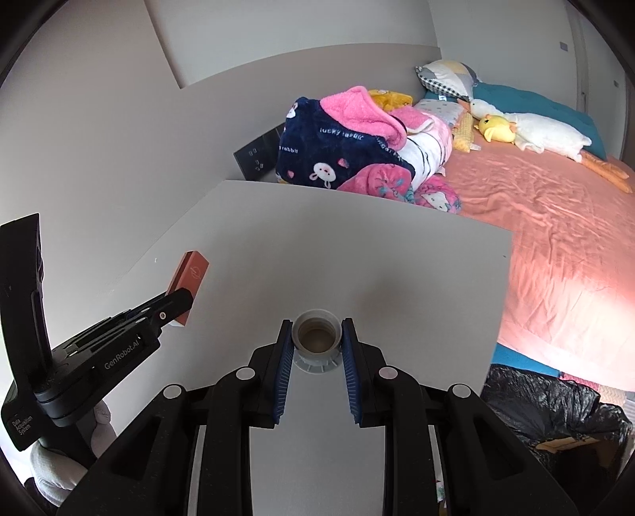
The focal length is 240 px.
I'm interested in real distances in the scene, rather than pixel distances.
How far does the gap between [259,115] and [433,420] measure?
58.3 cm

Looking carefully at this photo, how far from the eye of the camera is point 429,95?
1.182 metres

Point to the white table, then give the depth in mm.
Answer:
[357,254], 227 mm

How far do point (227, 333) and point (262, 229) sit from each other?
5.47 inches

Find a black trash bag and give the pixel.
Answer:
[556, 409]

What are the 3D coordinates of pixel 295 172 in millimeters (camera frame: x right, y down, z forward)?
(-45, -194, 468)

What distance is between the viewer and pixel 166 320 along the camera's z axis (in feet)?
0.463

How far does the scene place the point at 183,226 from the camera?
1.239 ft

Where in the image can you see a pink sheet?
(556,238)

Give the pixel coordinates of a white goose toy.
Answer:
(548, 131)

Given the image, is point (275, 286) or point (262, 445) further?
point (275, 286)

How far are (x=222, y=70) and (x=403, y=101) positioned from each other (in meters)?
0.542

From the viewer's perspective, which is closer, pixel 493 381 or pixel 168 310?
pixel 168 310

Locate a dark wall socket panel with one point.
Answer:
[258,157]

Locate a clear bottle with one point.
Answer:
(318, 337)

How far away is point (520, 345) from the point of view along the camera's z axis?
53.8 centimetres

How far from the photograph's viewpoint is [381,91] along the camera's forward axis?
2.046 ft

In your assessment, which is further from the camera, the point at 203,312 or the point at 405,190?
the point at 405,190

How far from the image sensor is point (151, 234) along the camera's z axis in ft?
1.202

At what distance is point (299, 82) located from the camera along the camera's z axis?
0.504m

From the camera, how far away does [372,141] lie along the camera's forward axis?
38.1 centimetres

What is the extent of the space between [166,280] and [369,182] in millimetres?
331

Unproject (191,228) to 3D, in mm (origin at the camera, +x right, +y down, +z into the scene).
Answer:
(-207, -66, 361)
